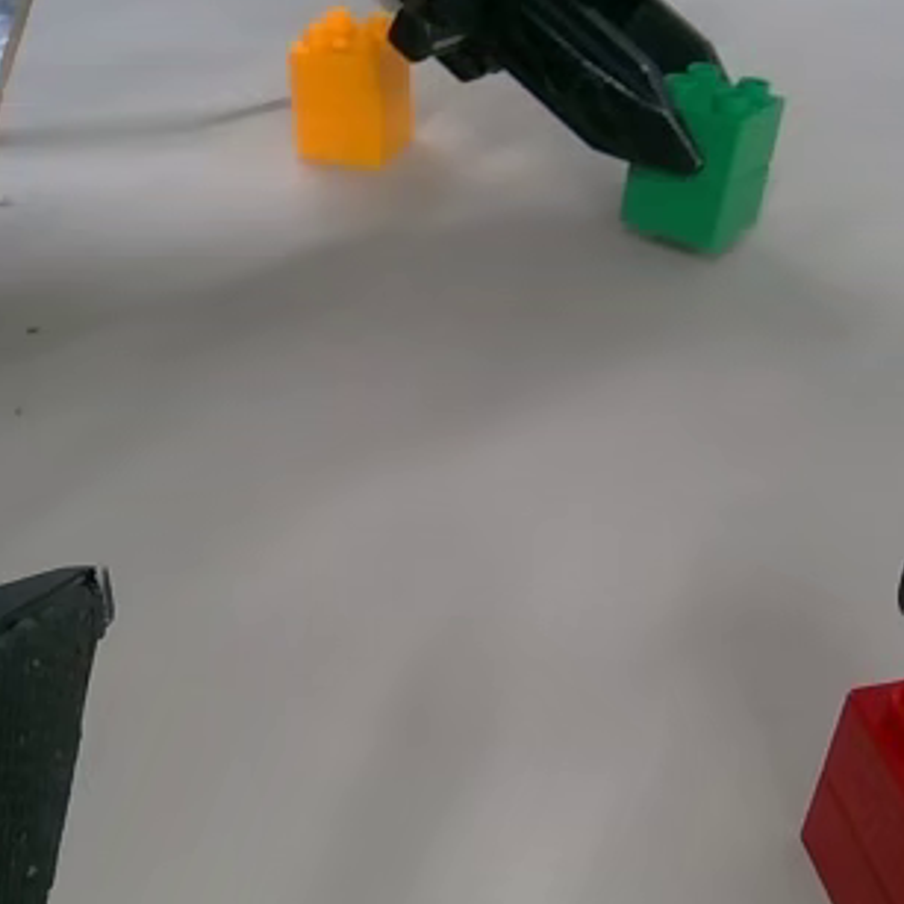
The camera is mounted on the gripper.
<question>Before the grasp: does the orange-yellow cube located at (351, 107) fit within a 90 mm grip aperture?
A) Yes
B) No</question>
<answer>A)</answer>
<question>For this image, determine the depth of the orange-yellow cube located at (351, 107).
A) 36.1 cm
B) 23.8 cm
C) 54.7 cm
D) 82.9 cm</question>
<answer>A)</answer>
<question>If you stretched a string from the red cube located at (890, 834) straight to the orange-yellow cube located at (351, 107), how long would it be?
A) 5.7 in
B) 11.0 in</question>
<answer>B)</answer>
